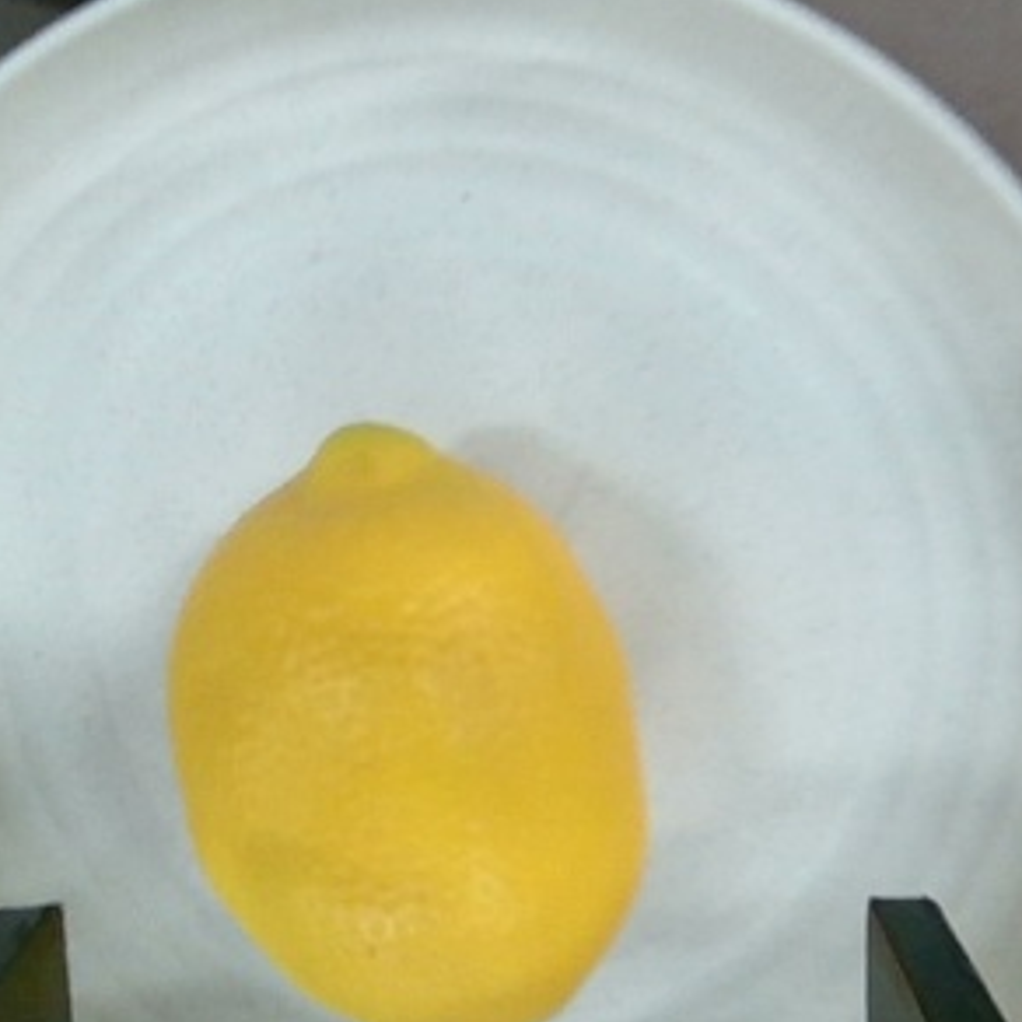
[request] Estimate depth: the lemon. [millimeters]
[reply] around 170 mm
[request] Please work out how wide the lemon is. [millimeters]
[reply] around 75 mm
